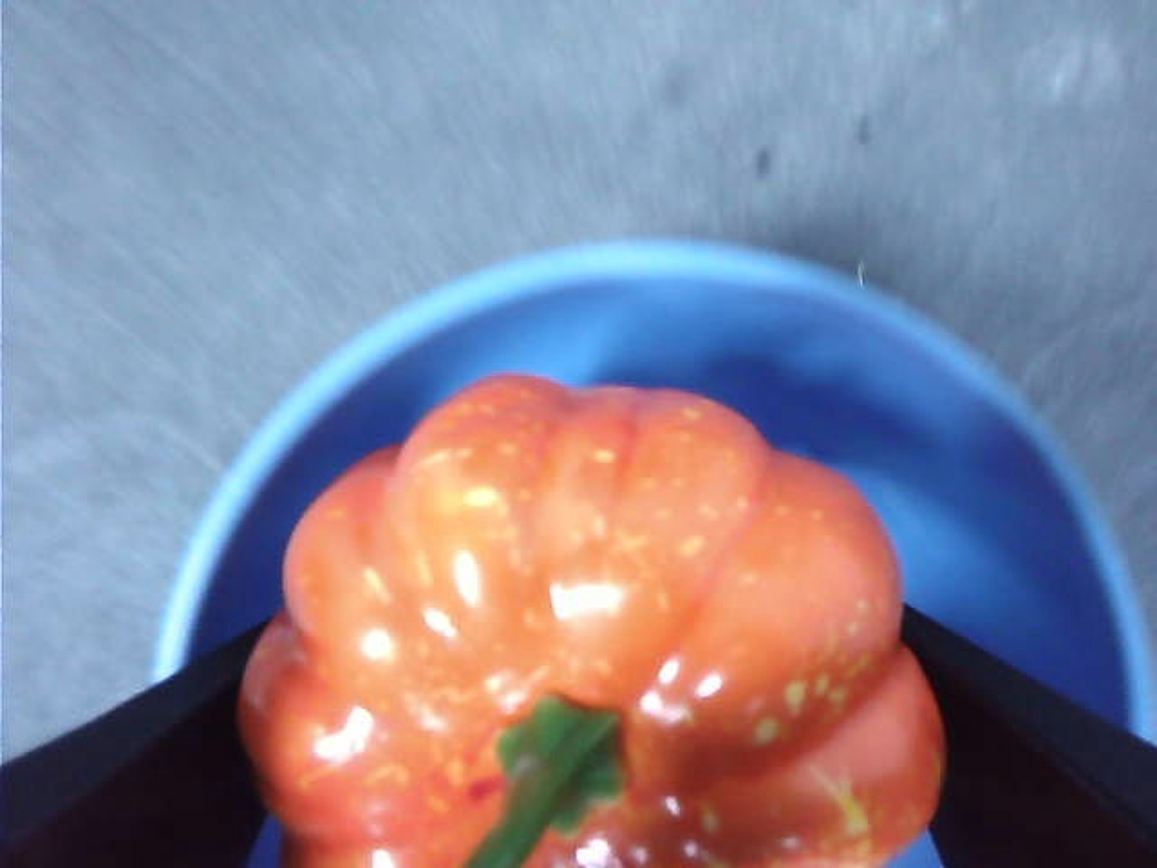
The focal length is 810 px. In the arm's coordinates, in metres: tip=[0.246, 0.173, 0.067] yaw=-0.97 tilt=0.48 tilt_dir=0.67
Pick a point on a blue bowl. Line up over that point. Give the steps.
Blue bowl: pixel (850, 380)
Going straight down, the gripper lands at: (599, 627)
Offset right in the image ≈ 0.041 m
Offset up in the image ≈ 0.041 m
Image right, in the arm's axes = (cos(yaw), sin(yaw)) = (cos(-0.97), sin(-0.97)) = (0.565, -0.825)
Image up, in the arm's axes = (-sin(yaw), cos(yaw)) = (0.825, 0.565)
Move = offset right × image right + offset up × image up = 0.041 × (0.565, -0.825) + 0.041 × (0.825, 0.565) = (0.057, -0.011) m
New position = tip + move = (0.246, 0.173) + (0.057, -0.011) = (0.303, 0.162) m
Distance to move = √(0.057² + (-0.011)²) = 0.058 m
Lined up before the move (within 0.02 m)? 0.058 ≥ 0.02, so no
